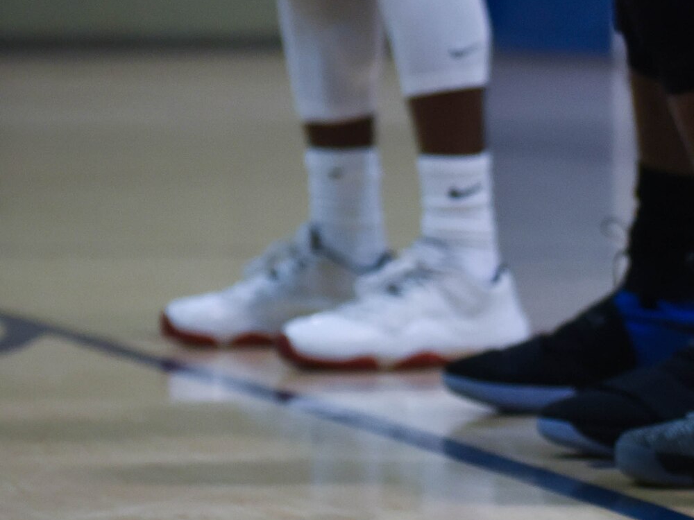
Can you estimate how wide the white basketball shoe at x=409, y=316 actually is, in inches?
about 4.9 inches
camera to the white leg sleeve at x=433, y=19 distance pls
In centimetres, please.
about 321.6 centimetres
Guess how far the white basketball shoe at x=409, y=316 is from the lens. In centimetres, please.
about 318.8 centimetres
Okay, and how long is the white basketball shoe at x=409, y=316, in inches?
about 10.4 inches
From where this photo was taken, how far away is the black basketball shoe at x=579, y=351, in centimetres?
about 294.5 centimetres
